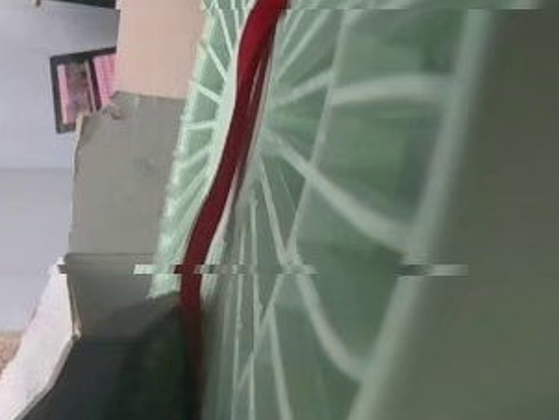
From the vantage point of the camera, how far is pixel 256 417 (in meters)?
0.07

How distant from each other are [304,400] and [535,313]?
0.02m

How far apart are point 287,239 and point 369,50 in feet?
0.07

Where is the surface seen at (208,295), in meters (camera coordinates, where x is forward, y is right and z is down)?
(0.100, -0.009, 0.012)

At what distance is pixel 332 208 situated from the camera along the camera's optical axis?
69mm

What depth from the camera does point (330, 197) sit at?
0.228 feet

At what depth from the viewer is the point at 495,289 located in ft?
0.19

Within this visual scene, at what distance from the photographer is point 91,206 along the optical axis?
260mm

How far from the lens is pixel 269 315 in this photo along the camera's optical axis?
2.97 inches

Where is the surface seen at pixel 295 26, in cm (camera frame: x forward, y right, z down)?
(10.2, 0.2, -2.5)

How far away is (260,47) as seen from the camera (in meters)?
0.12

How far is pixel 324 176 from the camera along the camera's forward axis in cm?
7.2

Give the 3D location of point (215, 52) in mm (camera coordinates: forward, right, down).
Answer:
(148, -12, -31)

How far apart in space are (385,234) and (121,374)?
31 mm

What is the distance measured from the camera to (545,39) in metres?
0.06
